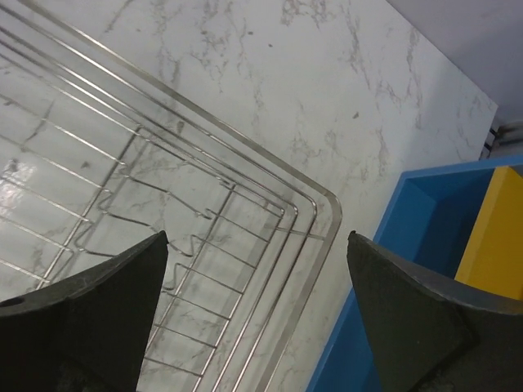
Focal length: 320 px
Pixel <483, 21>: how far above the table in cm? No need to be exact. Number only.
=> 7
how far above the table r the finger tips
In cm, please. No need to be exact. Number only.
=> 21
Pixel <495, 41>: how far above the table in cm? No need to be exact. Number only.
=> 6
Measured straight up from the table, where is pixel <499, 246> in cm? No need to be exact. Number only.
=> 14
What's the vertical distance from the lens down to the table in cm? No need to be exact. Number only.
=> 35
